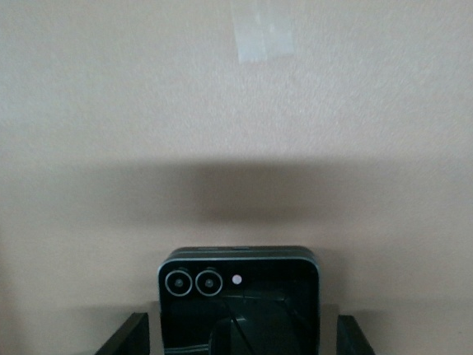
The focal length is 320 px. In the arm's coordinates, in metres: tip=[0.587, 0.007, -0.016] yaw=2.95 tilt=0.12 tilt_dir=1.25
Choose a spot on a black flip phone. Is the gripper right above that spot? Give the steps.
Black flip phone: at (240, 306)
Spot straight below the gripper: (243, 321)
Offset right in the picture ≈ 0.001 m
Offset up in the picture ≈ 0.023 m
Picture right, in the arm's axes = (cos(yaw), sin(yaw)) = (cos(2.95), sin(2.95)) = (-0.982, 0.190)
Picture up, in the arm's axes = (-sin(yaw), cos(yaw)) = (-0.190, -0.982)
Move = offset right × picture right + offset up × picture up = 0.001 × (-0.982, 0.190) + 0.023 × (-0.190, -0.982) = (-0.005, -0.022) m
Goal = tip + move = (0.587, 0.007) + (-0.005, -0.022) = (0.582, -0.015) m
Distance to move = √((-0.005)² + (-0.022)²) = 0.023 m
Lined up (within 0.02 m)? 0.023 ≥ 0.02, so no
